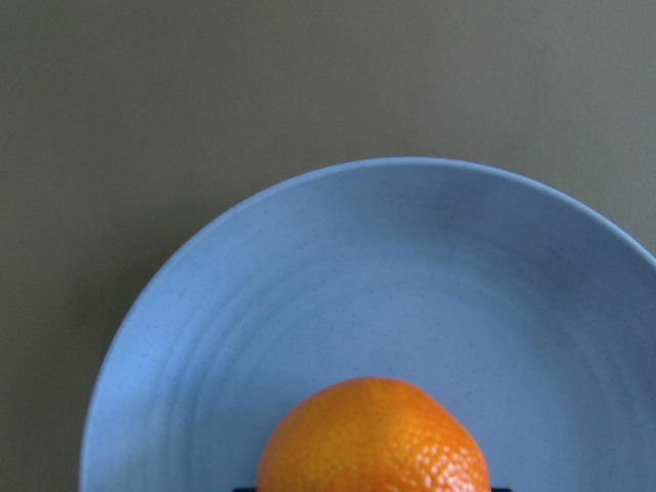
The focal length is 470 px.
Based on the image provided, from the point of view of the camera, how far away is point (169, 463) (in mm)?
179

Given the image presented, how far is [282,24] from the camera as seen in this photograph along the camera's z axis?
20.2 cm

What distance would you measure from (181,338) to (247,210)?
0.056 meters

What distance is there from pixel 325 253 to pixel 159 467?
10.2 cm

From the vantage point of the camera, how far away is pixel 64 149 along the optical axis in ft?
0.676

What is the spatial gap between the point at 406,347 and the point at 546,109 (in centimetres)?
11.2

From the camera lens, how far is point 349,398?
14.1 cm

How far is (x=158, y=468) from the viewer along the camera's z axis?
0.177m

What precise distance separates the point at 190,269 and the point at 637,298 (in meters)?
0.162

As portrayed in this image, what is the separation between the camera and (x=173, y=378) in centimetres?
18.1

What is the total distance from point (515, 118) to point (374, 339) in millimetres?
106

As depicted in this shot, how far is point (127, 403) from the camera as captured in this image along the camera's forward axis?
17.4 cm

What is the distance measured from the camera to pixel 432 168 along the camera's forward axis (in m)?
0.168

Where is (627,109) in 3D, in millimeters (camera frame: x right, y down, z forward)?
(120, -54, 189)

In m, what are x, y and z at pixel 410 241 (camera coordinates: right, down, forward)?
(0.032, -0.001, 0.186)

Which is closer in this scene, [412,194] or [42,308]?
[412,194]

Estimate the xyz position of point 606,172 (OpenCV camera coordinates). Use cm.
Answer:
(11.1, -2.9, 18.9)

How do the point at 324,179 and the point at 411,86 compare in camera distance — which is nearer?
the point at 324,179

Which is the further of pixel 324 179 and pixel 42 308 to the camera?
pixel 42 308

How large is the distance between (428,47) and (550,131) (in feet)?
0.199

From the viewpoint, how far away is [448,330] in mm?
186
